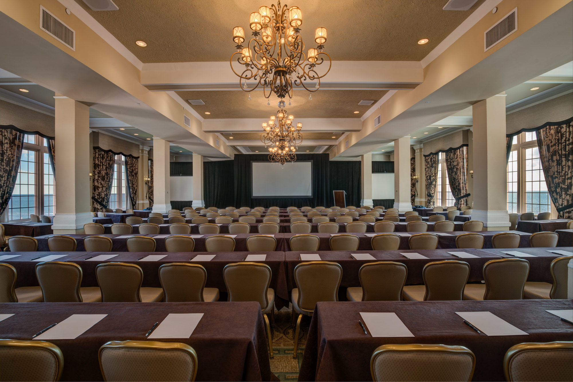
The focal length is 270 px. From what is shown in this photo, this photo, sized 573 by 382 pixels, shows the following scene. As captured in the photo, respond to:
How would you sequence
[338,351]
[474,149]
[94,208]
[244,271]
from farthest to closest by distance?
[94,208]
[474,149]
[244,271]
[338,351]

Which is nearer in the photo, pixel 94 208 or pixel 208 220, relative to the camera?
pixel 208 220

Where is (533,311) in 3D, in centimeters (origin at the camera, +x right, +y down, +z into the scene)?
(163, 80, 177)

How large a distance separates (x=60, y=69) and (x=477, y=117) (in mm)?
8148

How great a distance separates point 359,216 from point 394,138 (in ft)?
11.7

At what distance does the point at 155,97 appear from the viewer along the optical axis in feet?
21.2

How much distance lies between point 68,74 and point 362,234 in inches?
223

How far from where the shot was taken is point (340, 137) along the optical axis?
13.8 m

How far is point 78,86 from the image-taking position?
493 centimetres

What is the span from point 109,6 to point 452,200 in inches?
579

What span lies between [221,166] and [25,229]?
473 inches

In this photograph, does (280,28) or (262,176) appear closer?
(280,28)

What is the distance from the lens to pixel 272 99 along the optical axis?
8070mm

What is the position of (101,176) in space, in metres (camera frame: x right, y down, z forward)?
(-8.38, -0.66, 12.10)

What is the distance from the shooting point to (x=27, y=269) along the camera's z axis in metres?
3.05

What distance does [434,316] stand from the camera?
1.70 m

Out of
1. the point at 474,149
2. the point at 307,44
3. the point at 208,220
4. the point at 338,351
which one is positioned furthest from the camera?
the point at 208,220

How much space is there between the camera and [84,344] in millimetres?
1462

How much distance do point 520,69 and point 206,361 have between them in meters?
5.87

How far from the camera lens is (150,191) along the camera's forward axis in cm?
1567

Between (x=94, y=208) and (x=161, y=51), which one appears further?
(x=94, y=208)

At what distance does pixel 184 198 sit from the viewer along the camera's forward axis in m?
17.7

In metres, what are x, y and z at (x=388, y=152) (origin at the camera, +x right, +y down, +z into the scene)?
(7.39, -2.77, 19.38)
